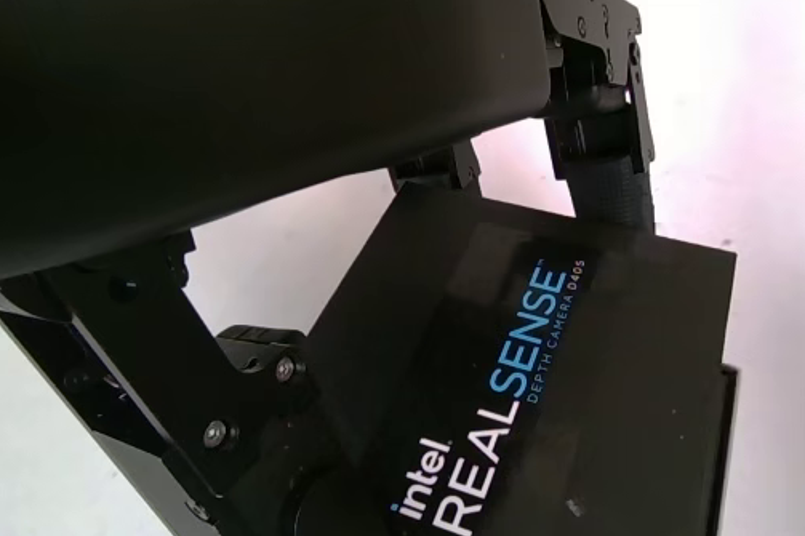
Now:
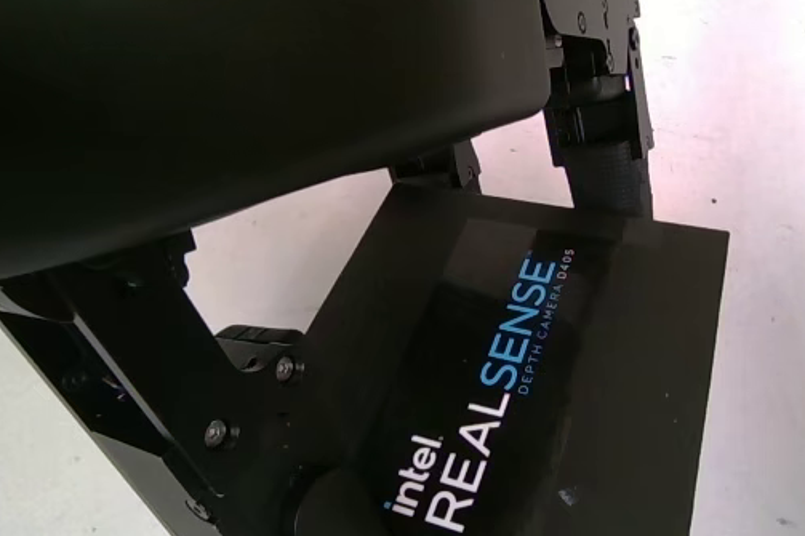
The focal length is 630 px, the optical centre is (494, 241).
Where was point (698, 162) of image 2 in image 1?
[714, 202]
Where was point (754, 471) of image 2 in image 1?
[760, 501]
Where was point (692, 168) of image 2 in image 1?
[708, 208]
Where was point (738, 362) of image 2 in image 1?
[747, 397]
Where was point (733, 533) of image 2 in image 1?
out of view
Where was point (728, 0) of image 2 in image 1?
[744, 47]
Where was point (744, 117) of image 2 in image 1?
[756, 162]
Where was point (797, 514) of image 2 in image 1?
out of view
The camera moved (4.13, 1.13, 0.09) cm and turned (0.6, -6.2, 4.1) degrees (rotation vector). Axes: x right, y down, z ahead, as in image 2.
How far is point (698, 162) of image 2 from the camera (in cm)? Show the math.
Same point in image 1: (714, 202)
Lens distortion: small
Without the rotation = (714, 202) rotated by (-0.6, 6.2, -4.1) degrees = (790, 188)
Disparity in x = 790 - 698 = 92 px
Pixels from centre = 790 - 494 = 296 px
Depth = (focal length * move right - pixels from centre * move ahead) / disparity = (630 * 4.13 - 296 * 0.09) / 92 = (2601.9 - 26.64) / 92 = 2575.26 / 92 = 28.0 cm
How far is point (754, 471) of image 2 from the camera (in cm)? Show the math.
Same point in image 1: (760, 501)
Lens distortion: small
Without the rotation = (760, 501) rotated by (-0.6, 6.2, -4.1) degrees = (866, 500)
Disparity in x = 866 - 754 = 112 px
Pixels from centre = 866 - 494 = 372 px
Depth = (focal length * move right - pixels from centre * move ahead) / disparity = (630 * 4.13 - 372 * 0.09) / 112 = (2601.9 - 33.48) / 112 = 2568.42 / 112 = 22.9 cm
